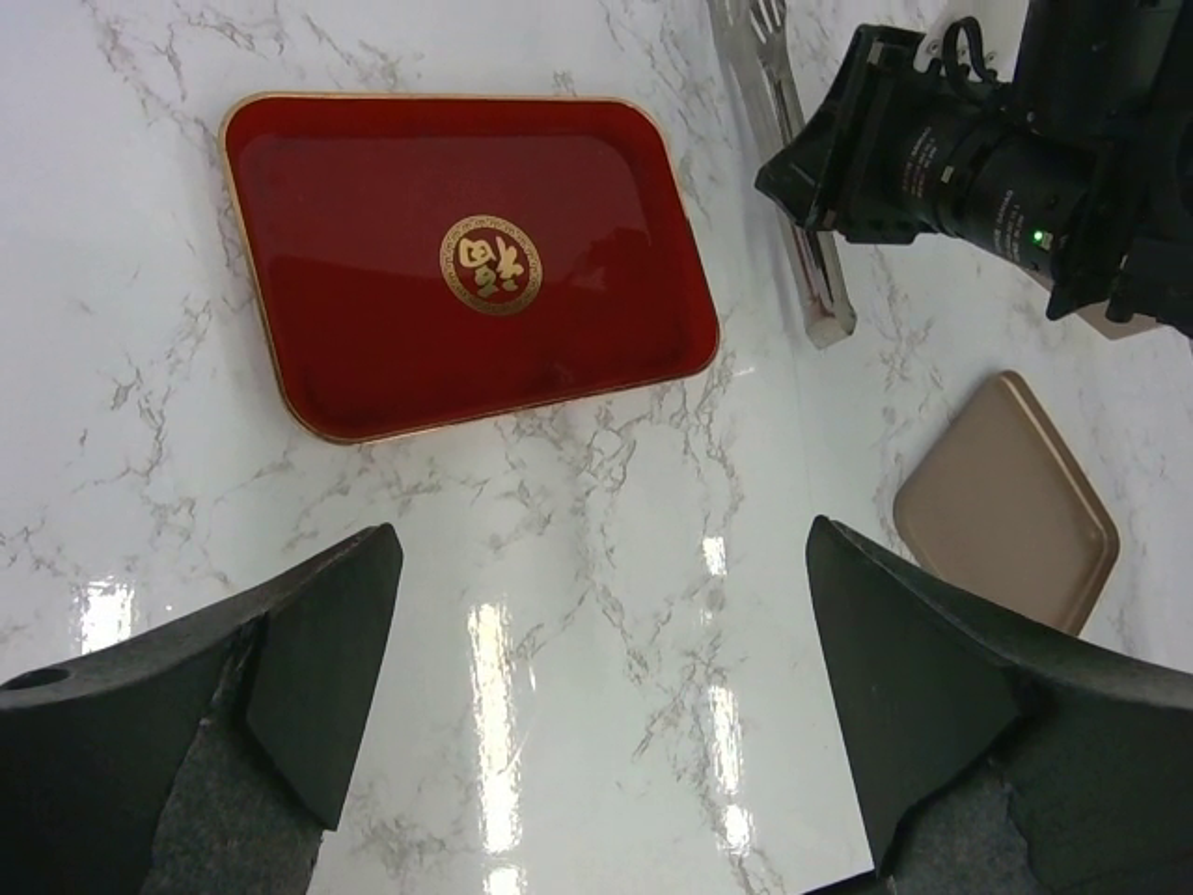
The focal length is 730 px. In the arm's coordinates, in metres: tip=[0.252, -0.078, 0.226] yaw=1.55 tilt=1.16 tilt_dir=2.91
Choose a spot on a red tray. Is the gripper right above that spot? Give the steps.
Red tray: at (466, 260)
Going straight down, the gripper lands at: (401, 588)
Error right in the picture ≈ 0.022 m
Error up in the picture ≈ 0.168 m
Picture right, in the arm's axes = (cos(yaw), sin(yaw)) = (cos(1.55), sin(1.55)) = (0.021, 1.000)
Picture up, in the arm's axes = (-sin(yaw), cos(yaw)) = (-1.000, 0.021)
Move = error right * picture right + error up * picture up = 0.022 * (0.021, 1.000) + 0.168 * (-1.000, 0.021) = (-0.168, 0.026) m
New position = tip + move = (0.252, -0.078) + (-0.168, 0.026) = (0.084, -0.052) m
Distance to move = sqrt((-0.168)^2 + 0.026^2) = 0.170 m
Lined up (within 0.02 m)? 0.170 >= 0.02, so no
